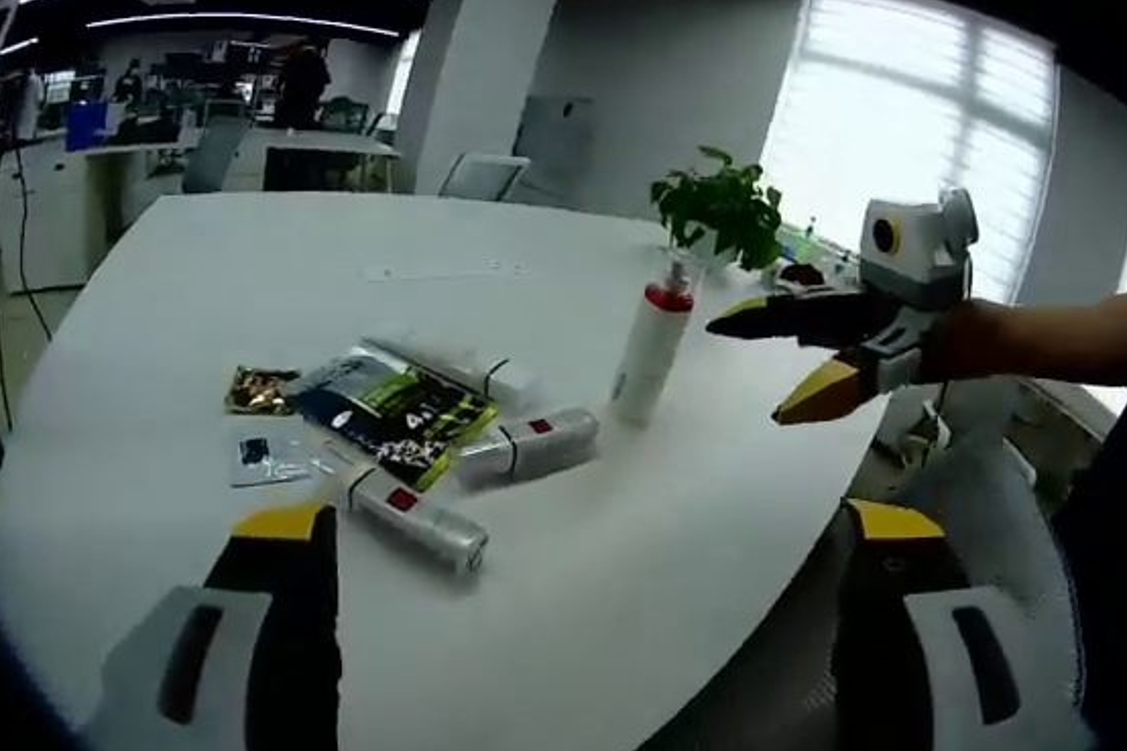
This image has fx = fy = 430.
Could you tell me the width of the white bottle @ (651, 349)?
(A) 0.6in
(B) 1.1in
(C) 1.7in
(C)
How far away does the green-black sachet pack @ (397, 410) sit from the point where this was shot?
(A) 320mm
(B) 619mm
(A)
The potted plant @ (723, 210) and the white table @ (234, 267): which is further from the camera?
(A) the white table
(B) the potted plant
(B)
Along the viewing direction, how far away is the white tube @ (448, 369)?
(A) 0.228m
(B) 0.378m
(B)
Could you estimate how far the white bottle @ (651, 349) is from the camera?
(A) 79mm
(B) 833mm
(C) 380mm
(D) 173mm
(C)
